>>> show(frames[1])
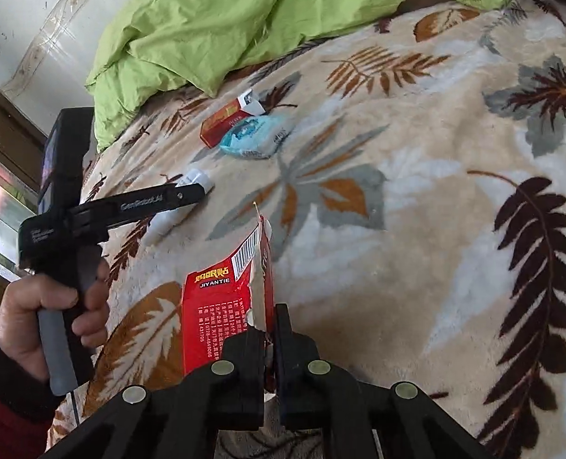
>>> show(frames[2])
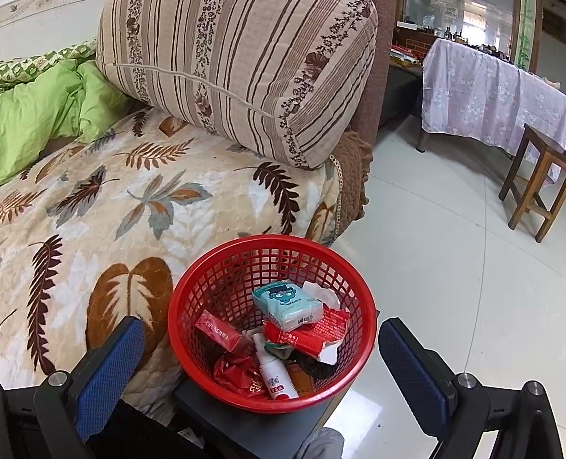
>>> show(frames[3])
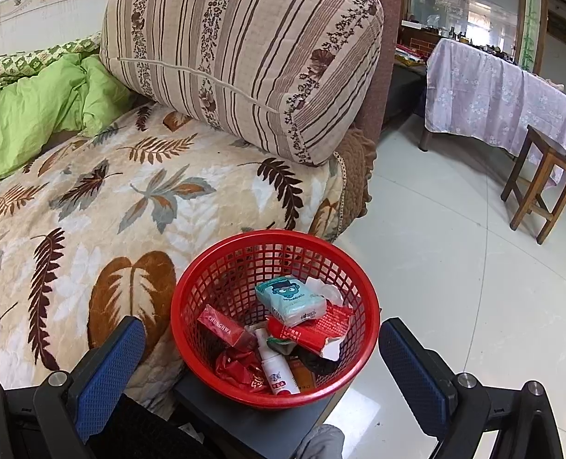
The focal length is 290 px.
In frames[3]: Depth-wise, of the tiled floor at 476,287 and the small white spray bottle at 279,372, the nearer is the small white spray bottle.
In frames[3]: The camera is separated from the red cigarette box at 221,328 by 28.7 cm.
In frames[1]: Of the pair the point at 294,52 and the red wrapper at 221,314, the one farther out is the point at 294,52.
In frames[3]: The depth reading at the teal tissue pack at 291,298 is 29.4 cm.
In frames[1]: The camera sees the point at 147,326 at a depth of 21.4 cm.
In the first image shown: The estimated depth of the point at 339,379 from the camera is 7.0 cm.
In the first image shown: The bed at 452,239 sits 14.1 cm from the camera.
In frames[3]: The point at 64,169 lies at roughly 45.2 cm from the camera.
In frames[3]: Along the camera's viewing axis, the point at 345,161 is 55.5 cm out.
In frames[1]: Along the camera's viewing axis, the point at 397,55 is 28.3 cm out.
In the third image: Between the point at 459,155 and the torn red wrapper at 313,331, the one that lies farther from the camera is the point at 459,155.
